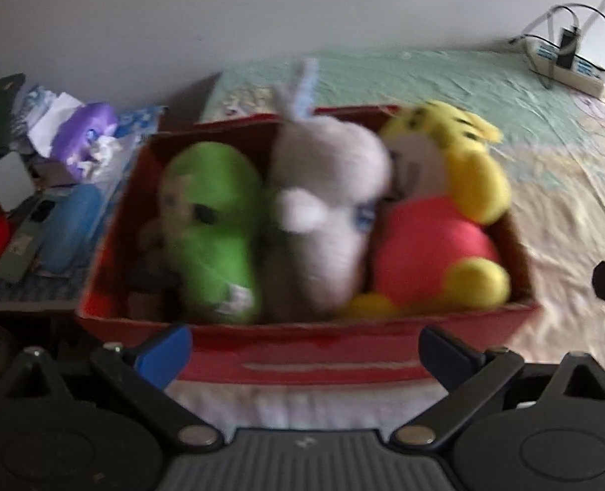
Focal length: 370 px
lens-to-spot at (403, 336) distance = 207 millimeters
the spot at (419, 445) depth value = 59 millimeters
excess range of the spot at (39, 11) relative to the spot at (570, 311) = 197 millimeters
